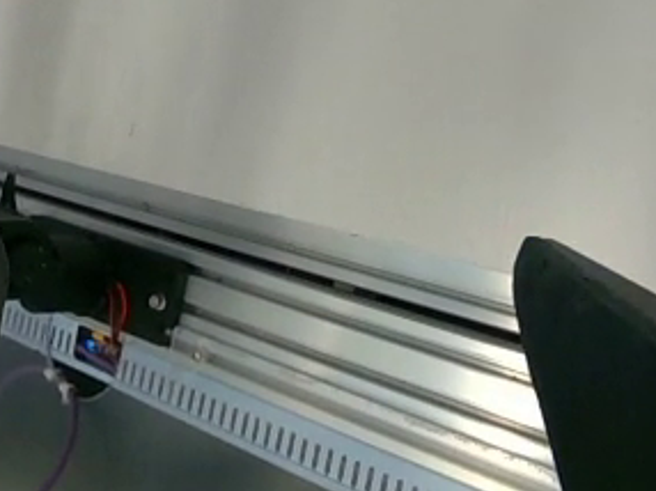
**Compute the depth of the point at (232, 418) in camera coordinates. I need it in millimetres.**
682 mm

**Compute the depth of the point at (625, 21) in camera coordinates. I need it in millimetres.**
529 mm

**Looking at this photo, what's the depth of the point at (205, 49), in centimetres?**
71.5 cm

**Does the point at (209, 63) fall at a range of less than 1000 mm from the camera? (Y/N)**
Y

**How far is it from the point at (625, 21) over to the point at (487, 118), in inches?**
4.0 in

